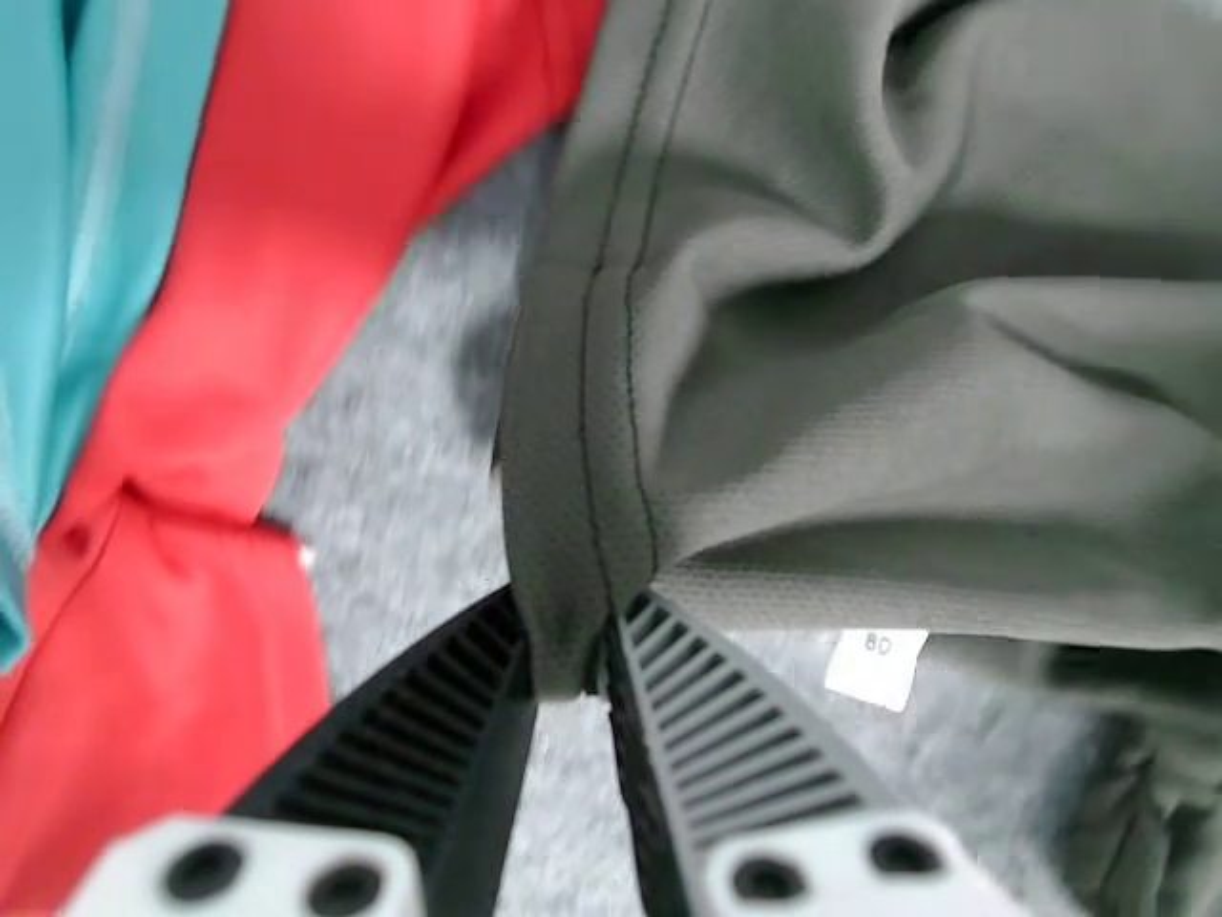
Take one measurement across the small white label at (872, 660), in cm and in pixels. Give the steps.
True size ≈ 2.1 cm
Opposite edges: (832, 648), (912, 673)
Size in pixels = √((912 − 832)² + (673 − 648)²) = 84 px
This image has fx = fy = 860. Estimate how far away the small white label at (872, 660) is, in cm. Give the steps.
Depth = focal length × true size / size in pixels = 860 × 2.1 / 84 = 21.5 cm
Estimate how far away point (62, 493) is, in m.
0.18
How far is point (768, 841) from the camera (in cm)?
7.4
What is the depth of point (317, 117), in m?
0.16
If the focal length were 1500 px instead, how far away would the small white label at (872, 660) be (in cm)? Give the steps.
Depth = focal length × true size / size in pixels = 1500 × 2.1 / 84 = 37.5 cm
